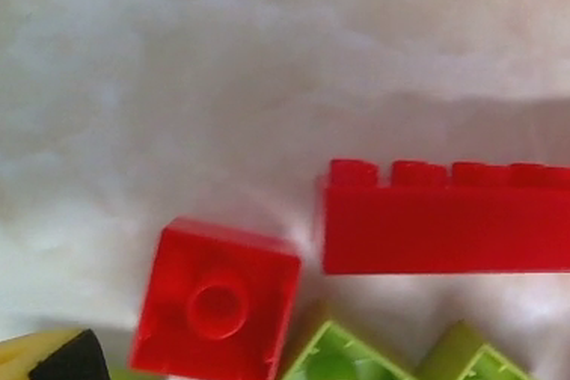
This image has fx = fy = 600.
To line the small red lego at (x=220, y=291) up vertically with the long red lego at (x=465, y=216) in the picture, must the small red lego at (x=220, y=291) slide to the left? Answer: no
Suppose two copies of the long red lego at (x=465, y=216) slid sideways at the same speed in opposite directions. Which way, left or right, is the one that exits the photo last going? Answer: left
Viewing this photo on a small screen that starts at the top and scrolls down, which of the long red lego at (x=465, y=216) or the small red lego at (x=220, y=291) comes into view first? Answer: the long red lego
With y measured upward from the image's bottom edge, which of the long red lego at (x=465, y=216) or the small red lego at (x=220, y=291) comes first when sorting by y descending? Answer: the long red lego
